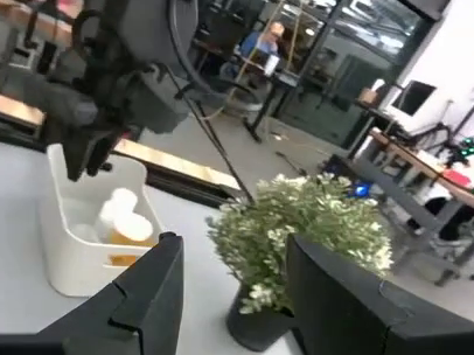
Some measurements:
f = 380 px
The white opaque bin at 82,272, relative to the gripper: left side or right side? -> left
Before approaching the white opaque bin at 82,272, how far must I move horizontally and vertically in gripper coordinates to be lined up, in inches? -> 5.4 to the left and 6.2 down
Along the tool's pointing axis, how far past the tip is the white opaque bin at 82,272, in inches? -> 9.0
